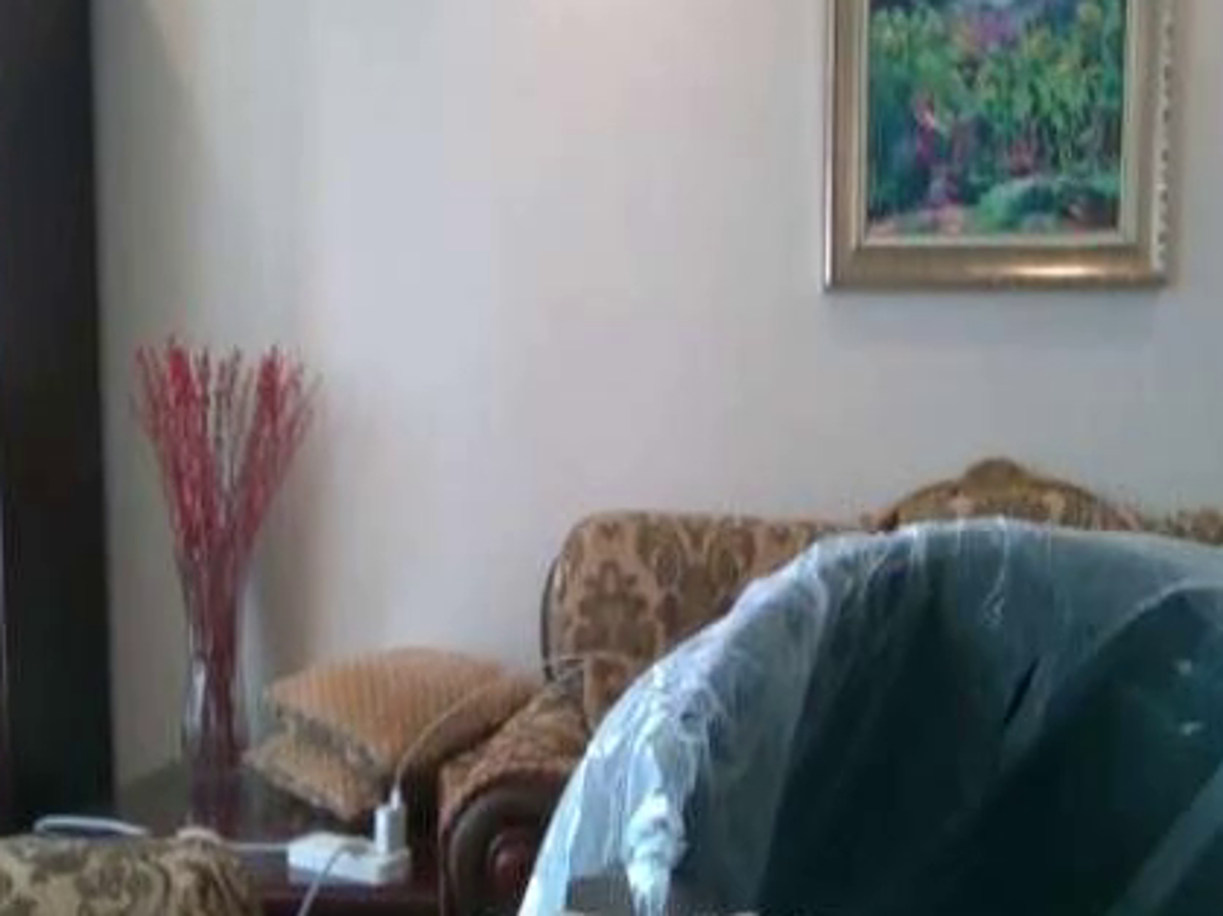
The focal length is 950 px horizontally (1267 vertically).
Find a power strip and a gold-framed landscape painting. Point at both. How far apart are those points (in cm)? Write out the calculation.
Power strip: at (328, 856), depth ~ 157.8 cm
Gold-framed landscape painting: at (1002, 39), depth ~ 227.2 cm
Offset across the image ~ 194.9 cm
Depth offset = 227.2 - 157.8 = 69.4 cm
Distance = sqrt(offset across the image**2 + depth offset**2) = sqrt(194.9**2 + 69.4**2) = 206.9 cm
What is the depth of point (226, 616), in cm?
220.4
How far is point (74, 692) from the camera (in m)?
2.245
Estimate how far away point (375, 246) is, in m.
2.371
